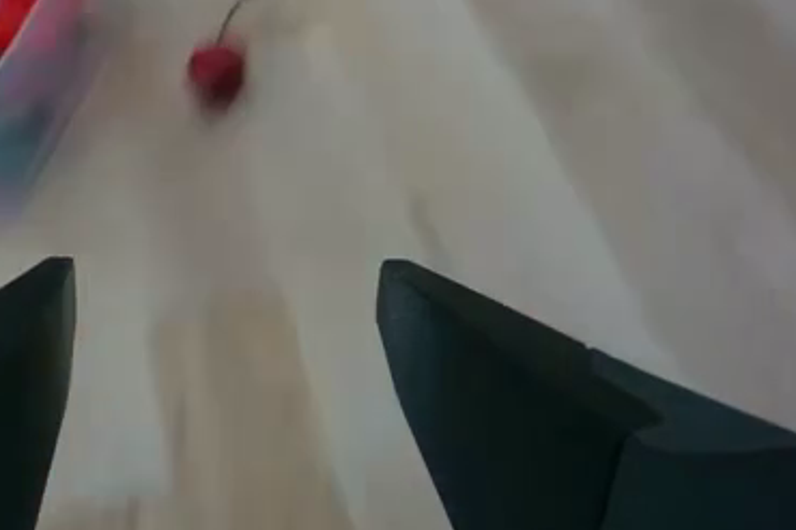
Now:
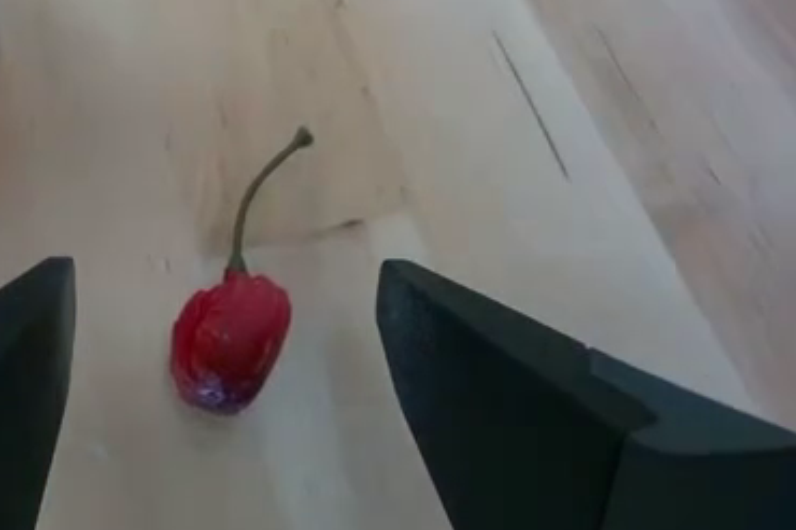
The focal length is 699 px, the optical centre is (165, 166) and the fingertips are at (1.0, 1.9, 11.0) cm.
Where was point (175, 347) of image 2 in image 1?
[188, 75]
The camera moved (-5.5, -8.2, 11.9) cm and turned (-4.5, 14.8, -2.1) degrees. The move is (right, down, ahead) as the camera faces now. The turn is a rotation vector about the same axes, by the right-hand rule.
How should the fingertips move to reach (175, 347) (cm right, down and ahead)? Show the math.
Same point in image 1: (188, 75)
Lens distortion: small
With the camera's turn undone = (188, 75) rotated by (4.5, -14.8, 2.1) degrees = (8, 13)
Parallax in y = 13 − 347 = -334 px
Pixels from centre = 13 − 166 = -153 px
Depth = (focal length × move down − pixels from centre × move ahead) / parallax = (699 × (-8.2) − (-153) × 11.9) / (-334) = (-5731.8 − (-1820.7)) / (-334) = -3911.1 / (-334) = 11.7 cm
Right of the camera = (x − centre x) × depth / focal length = (175 − 165) × 11.7 / 699 = 0.2 cm
Down from the camera = (y − centre y) × depth / focal length = (347 − 166) × 11.7 / 699 = 3.0 cm
Offset = (right, down, depth) − fingertips = (0.2, 3.0, 11.7) − (1.0, 1.9, 11.0) = (-0.8, 1.1, 0.7) cm
If I closed now, would that point be between the fingertips? maybe
